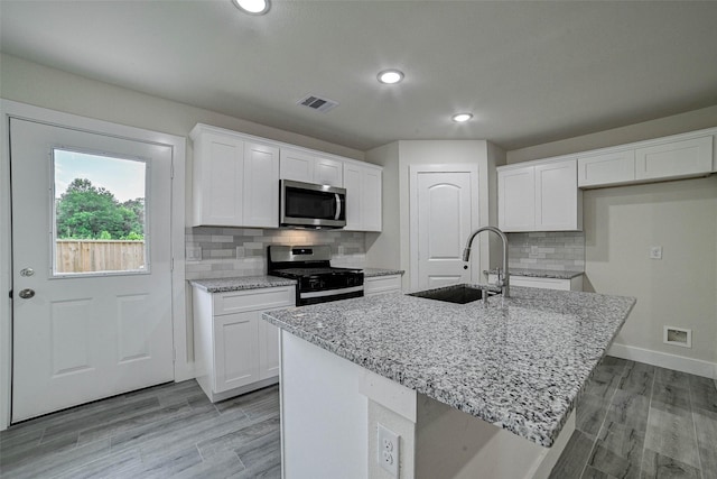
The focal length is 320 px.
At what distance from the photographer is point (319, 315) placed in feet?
4.37

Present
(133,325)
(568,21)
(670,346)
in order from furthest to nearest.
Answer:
1. (670,346)
2. (133,325)
3. (568,21)

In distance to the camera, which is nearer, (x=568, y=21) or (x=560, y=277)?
(x=568, y=21)

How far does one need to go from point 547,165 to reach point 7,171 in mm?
4534

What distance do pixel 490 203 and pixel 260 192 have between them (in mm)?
2522

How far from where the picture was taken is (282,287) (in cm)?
265

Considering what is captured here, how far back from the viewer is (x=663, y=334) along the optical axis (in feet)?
10.0

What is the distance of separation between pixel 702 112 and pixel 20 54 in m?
5.24

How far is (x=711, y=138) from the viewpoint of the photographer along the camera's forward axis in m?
2.59

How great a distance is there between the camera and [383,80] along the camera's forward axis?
2324mm

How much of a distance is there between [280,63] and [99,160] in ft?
5.14

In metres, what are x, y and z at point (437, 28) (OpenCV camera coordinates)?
(0.44, -1.17, 1.78)

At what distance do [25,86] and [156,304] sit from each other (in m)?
1.71

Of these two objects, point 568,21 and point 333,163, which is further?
point 333,163

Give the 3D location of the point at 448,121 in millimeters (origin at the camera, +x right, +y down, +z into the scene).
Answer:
(883, -1152, 3123)

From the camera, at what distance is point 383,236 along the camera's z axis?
12.8 feet

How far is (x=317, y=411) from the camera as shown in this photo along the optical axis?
122 centimetres

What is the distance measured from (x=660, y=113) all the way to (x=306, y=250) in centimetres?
357

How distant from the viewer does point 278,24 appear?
1746mm

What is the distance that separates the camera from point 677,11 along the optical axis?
1634 millimetres

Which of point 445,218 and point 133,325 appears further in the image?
point 445,218

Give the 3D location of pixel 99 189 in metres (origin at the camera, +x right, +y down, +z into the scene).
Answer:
(-1.94, -0.38, 2.38)

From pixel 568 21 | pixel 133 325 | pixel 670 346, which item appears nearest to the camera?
pixel 568 21
